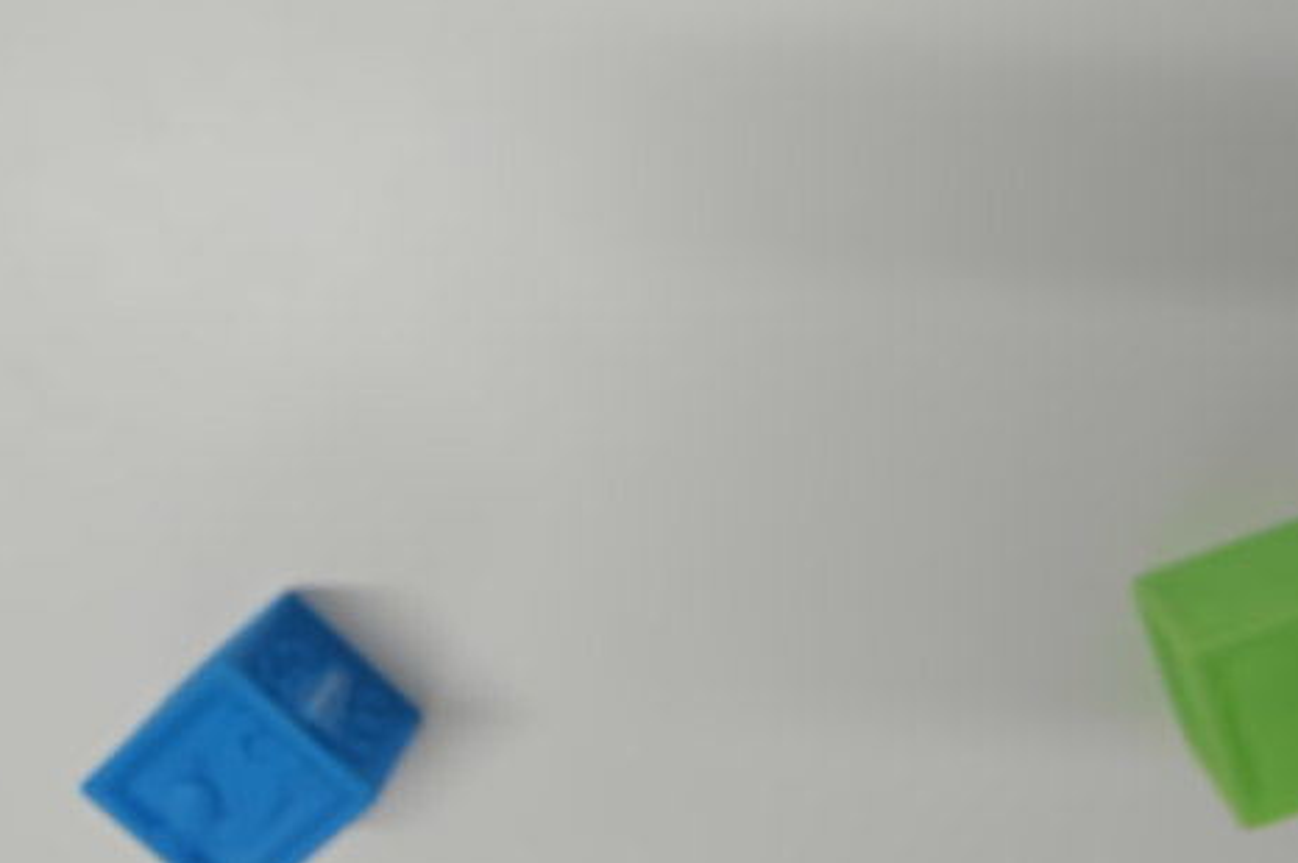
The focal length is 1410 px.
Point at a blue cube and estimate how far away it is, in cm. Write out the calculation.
Location: (252, 755)
Edges: (161, 859), (364, 657)
Span in pixels = sqrt((364 - 161)^2 + (859 - 657)^2) = 286 px
True span: about 7.4 cm
Depth = focal length * true span / span in pixels = 1410 * 7.4 / 286 = 36.5 cm
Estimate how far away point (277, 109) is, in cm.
35.9
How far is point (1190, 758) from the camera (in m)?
0.415
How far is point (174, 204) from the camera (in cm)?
36.6
